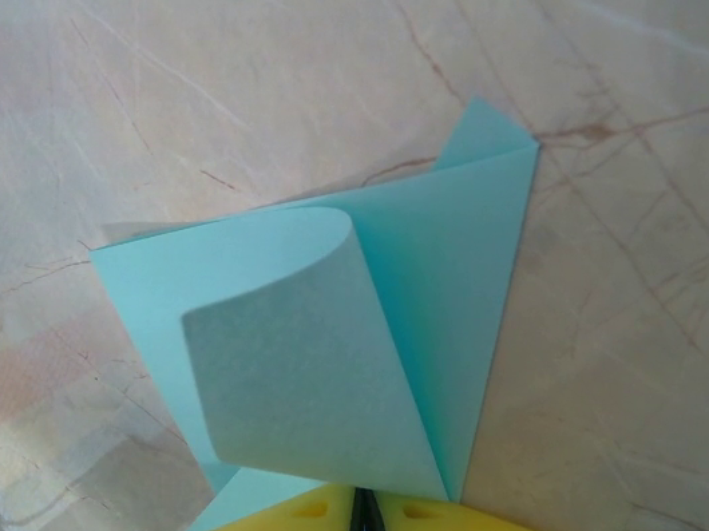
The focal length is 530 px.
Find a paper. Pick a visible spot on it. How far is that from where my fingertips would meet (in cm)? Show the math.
Where the fingertips would meet: at (368, 507), depth ≈ 9.3 cm
Paper: at (439, 230), depth ≈ 6.1 cm
Ahead = object depth - fingertip depth = 6.1 - 9.3 = -3.2 cm
Right of the fingertips ≈ 0.8 cm
Down from the fingertips ≈ -4.4 cm
Total distance = √(ahead² + right² + down²) = √((-3.2)² + 0.8² + (-4.4)²) = 5.5 cm
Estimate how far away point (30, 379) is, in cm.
16.6
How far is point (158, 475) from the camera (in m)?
0.143
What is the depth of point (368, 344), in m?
0.078
